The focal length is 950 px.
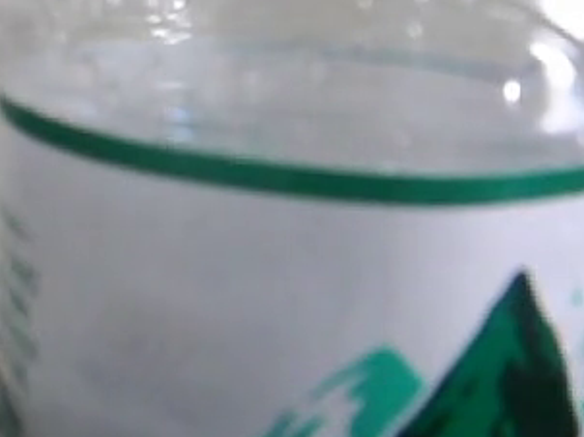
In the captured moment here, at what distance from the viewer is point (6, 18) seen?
0.630ft

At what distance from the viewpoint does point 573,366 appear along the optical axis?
103mm

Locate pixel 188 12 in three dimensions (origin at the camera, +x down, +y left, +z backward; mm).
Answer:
(-42, 21, -193)

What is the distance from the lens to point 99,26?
0.193 meters

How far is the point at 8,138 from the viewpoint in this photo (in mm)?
193

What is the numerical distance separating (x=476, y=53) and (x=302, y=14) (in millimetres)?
38

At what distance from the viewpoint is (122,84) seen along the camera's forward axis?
0.630 ft

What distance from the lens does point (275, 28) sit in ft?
0.631

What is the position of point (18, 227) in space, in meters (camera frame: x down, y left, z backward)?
(0.002, 0.055, -0.192)

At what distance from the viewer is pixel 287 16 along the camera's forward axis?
19.2cm

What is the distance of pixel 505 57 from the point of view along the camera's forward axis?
0.200 m

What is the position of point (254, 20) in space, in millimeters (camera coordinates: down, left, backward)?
(-41, 8, -192)

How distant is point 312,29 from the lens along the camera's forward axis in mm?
193

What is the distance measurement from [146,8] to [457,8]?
6.5 centimetres
